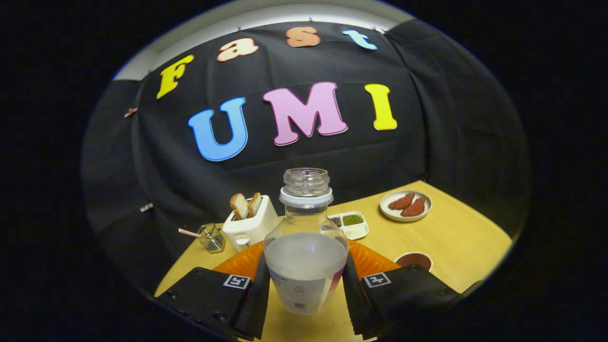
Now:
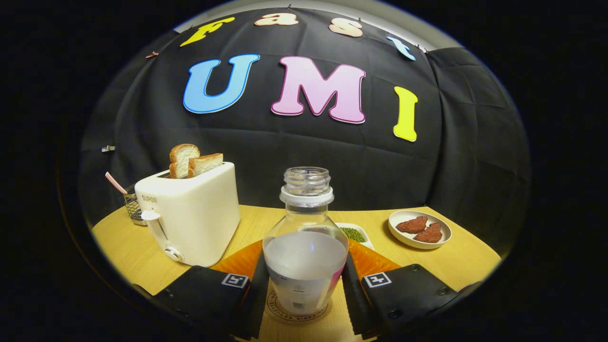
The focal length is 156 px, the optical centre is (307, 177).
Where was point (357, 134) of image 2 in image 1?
[345, 140]
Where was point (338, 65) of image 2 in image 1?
[311, 86]
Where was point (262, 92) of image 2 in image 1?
[261, 130]
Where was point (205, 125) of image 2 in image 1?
[229, 168]
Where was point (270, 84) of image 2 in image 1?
[264, 122]
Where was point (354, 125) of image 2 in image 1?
[340, 134]
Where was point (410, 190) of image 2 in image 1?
[405, 169]
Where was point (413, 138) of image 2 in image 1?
[394, 126]
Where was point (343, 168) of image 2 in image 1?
[341, 169]
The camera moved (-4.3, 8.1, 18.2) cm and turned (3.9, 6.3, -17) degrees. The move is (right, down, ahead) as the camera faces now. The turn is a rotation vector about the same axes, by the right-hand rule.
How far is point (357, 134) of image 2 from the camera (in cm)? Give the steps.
Match in image 1: (345, 140)
Lens distortion: too large to triangulate
Depth ≈ 52.0 cm
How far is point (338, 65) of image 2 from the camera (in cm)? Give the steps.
Match in image 1: (311, 86)
Lens distortion: too large to triangulate
Depth ≈ 45.0 cm
